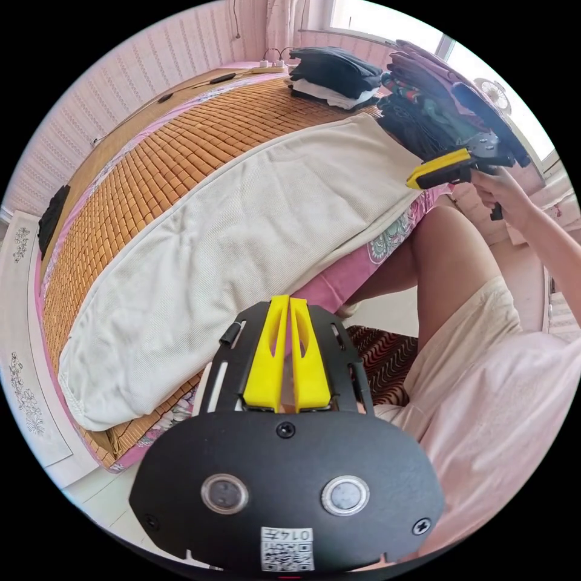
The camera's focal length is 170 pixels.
<question>From the camera's point of view, is the spot at pixel x=189, y=370 or the spot at pixel x=330, y=147 farther away?
A: the spot at pixel x=189, y=370
B: the spot at pixel x=330, y=147</question>
<answer>B: the spot at pixel x=330, y=147</answer>
<question>Tell me how far into the scene the spot at pixel x=420, y=261 sits, measured from the camera.
A: 73.3 cm
B: 152.6 cm
C: 35.2 cm</question>
<answer>C: 35.2 cm</answer>
<question>Let me know the depth of the spot at pixel x=363, y=333.
A: 63.4 cm
B: 231.2 cm
C: 121.0 cm</question>
<answer>A: 63.4 cm</answer>
<question>State how much farther from the camera the spot at pixel x=204, y=173 is than the spot at pixel x=295, y=275.
A: 7.4 cm
B: 31.5 cm
C: 15.3 cm</question>
<answer>A: 7.4 cm</answer>
<question>I'd like the distance from the camera to the spot at pixel x=406, y=344.
A: 105.3 cm
B: 62.6 cm
C: 37.2 cm</question>
<answer>C: 37.2 cm</answer>
<question>Tell me the distance between the spot at pixel x=295, y=275 and the spot at pixel x=420, y=261.
A: 33.3 cm
B: 17.1 cm</question>
<answer>A: 33.3 cm</answer>
